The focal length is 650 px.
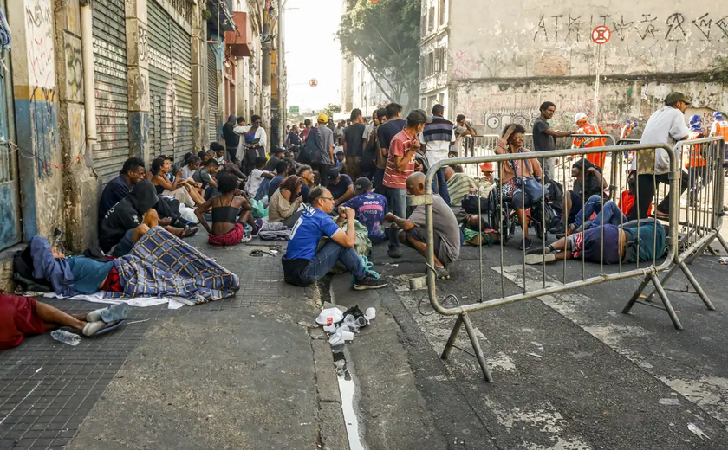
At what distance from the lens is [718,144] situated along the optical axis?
20.6 feet

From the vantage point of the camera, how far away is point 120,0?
908cm

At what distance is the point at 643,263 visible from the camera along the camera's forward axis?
654cm

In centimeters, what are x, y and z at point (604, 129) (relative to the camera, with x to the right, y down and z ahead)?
(1158, -461, 3120)

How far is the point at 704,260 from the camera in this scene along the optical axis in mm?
7113

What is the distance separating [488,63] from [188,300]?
100.0 ft

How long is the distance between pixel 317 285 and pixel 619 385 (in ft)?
10.7

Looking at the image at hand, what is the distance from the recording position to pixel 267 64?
138 feet

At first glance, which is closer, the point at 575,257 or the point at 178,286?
the point at 178,286

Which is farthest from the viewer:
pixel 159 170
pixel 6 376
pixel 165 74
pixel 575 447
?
pixel 165 74

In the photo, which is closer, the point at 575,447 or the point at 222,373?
the point at 575,447

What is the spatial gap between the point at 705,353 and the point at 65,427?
3.89m

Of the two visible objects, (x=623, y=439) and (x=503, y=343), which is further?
(x=503, y=343)

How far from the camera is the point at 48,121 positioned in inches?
239

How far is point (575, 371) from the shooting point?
403cm

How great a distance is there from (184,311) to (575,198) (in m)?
5.26

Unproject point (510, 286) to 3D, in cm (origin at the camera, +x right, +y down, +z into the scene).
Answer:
(136, 58, 604)

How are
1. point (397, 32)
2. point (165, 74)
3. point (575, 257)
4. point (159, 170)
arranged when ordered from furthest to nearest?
1. point (397, 32)
2. point (165, 74)
3. point (159, 170)
4. point (575, 257)

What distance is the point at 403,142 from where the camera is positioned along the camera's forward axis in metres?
7.62

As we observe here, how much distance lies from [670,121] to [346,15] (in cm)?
3959

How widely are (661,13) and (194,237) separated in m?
30.1

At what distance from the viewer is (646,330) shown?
15.6ft

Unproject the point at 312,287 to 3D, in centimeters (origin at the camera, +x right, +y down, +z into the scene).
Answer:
(-49, 59, 611)
